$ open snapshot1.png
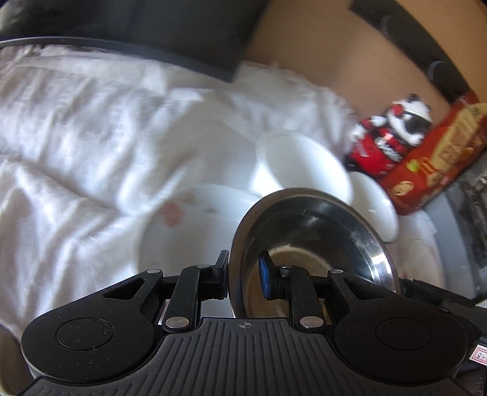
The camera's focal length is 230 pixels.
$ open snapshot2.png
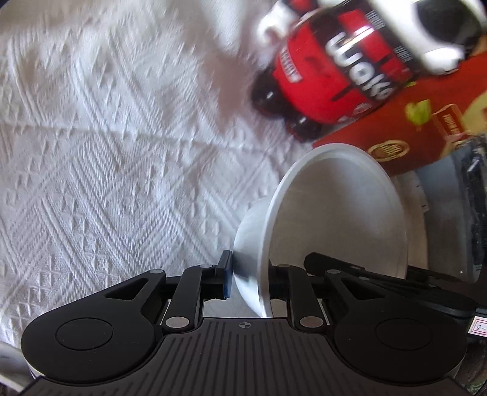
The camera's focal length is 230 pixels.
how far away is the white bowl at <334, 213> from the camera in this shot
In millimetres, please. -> 173
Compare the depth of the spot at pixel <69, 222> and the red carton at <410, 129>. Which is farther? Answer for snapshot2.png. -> red carton at <410, 129>
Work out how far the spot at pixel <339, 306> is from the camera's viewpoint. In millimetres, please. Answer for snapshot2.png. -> 70
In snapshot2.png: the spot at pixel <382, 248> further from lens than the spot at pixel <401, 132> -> No
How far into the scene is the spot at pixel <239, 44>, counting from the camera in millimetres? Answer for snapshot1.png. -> 284
